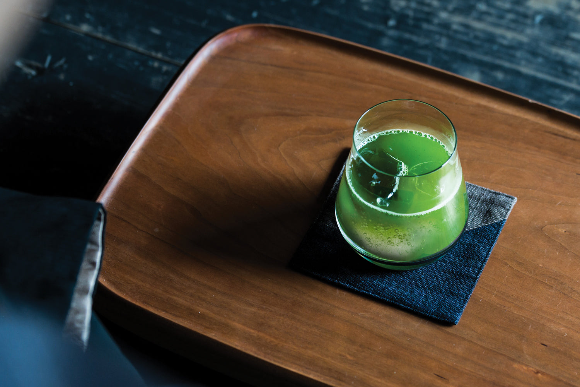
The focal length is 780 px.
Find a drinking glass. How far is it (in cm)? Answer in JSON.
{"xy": [402, 186], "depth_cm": 45.8}
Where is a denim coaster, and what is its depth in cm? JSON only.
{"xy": [415, 284], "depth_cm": 52.6}
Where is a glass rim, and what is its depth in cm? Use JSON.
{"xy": [406, 176], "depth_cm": 44.9}
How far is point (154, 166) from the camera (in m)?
0.60
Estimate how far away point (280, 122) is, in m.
0.62
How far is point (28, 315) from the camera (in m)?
0.47
